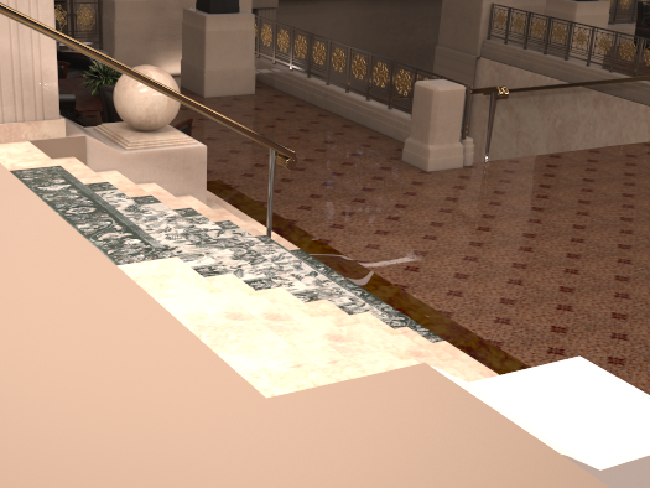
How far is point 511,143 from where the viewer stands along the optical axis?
16917 millimetres

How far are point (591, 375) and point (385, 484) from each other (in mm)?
1620

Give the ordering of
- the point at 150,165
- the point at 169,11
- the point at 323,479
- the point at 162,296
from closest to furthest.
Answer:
the point at 323,479 → the point at 162,296 → the point at 150,165 → the point at 169,11

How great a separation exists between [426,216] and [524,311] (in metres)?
2.13

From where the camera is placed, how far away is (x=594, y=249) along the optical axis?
907 cm

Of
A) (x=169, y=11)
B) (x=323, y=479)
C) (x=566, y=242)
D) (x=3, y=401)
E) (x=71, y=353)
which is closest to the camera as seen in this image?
(x=323, y=479)

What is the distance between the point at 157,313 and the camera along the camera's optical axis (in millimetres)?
4909

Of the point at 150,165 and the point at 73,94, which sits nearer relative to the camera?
the point at 150,165

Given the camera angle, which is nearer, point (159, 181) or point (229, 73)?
point (159, 181)

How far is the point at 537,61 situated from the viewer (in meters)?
16.3

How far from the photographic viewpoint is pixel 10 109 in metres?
7.47

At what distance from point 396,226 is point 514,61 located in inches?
318

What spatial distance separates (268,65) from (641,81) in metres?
4.91

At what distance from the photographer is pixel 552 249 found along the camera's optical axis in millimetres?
9005

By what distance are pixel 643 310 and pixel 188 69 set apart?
303 inches

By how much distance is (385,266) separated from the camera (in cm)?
842

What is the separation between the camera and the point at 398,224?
30.8ft

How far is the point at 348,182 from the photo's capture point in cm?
1050

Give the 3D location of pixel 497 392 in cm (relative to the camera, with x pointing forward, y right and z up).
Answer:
(470, 75, -64)

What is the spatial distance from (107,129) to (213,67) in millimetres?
5261

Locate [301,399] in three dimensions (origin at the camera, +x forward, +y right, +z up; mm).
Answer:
(4206, -92, -604)

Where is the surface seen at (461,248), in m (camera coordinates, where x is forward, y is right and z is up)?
(8.91, 1.10, -0.04)

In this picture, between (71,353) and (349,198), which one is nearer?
(71,353)
